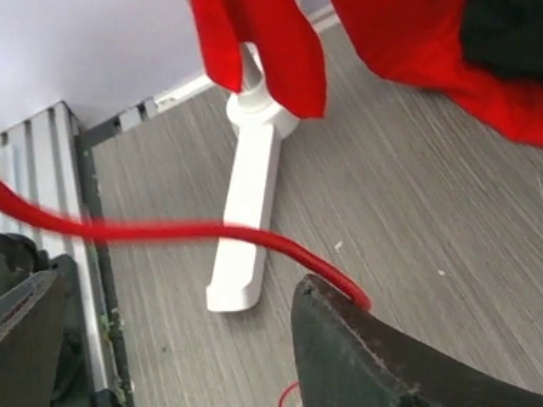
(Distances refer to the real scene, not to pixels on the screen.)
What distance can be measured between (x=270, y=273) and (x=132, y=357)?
0.377ft

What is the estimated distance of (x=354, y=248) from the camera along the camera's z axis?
1.404 ft

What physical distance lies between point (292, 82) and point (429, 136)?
5.79 inches

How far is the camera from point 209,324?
1.404ft

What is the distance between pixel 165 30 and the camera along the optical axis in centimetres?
62.7

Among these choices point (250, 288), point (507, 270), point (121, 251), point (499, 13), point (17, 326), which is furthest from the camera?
point (121, 251)

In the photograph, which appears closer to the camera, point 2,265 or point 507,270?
point 2,265

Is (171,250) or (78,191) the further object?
(78,191)

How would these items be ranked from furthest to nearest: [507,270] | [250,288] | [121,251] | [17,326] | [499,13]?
[121,251], [499,13], [250,288], [507,270], [17,326]

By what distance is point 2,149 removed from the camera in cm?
62.8

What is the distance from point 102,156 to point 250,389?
0.931 ft

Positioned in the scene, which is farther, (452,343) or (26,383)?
(452,343)

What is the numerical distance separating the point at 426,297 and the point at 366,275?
1.59 inches

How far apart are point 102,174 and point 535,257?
0.358 metres

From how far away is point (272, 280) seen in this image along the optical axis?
1.422 ft

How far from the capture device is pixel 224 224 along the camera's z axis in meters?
0.442

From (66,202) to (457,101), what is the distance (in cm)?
33.6

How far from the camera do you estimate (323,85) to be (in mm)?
367

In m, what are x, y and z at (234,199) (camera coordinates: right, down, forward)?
(-0.029, -0.003, 0.460)

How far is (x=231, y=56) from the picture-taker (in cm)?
33.9

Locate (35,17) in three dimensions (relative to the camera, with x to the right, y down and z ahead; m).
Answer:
(-0.227, -0.178, 0.570)

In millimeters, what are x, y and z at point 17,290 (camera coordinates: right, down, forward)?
(-53, 18, 123)

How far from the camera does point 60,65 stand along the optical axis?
2.020ft
